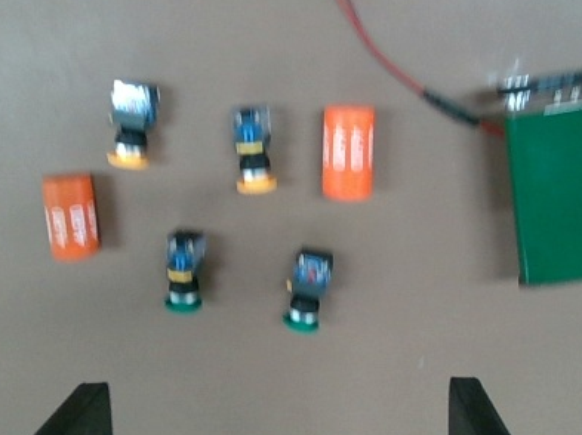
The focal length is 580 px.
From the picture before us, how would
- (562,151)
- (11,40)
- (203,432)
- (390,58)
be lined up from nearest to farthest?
1. (562,151)
2. (390,58)
3. (11,40)
4. (203,432)

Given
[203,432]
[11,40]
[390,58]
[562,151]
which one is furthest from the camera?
[203,432]

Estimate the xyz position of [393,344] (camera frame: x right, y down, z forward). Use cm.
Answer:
(10.6, 13.0, 59.7)

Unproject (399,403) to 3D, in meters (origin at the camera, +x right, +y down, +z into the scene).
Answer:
(0.115, 0.196, 0.615)

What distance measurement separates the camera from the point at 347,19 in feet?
1.682

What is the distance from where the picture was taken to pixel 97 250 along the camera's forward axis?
0.612m

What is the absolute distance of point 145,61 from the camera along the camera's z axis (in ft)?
1.800

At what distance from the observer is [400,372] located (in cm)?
60.5

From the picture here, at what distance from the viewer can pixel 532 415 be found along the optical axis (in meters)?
0.598

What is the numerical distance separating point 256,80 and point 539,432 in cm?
46.6

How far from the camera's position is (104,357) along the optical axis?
645mm

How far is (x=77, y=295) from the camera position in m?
0.629

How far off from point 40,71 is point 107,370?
0.325 metres

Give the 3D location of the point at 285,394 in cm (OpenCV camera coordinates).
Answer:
(-0.5, 18.8, 62.9)

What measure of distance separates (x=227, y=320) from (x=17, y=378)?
255mm

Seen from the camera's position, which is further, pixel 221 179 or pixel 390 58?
pixel 221 179

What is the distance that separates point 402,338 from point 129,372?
298 millimetres

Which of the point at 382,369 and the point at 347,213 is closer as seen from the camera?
the point at 347,213

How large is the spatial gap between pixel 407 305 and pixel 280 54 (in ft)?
0.916

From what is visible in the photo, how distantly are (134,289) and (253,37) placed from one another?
29.0 centimetres

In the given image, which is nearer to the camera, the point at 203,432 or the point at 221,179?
the point at 221,179

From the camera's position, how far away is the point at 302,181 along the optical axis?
0.563 meters

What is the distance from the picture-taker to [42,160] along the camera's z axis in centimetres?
59.2
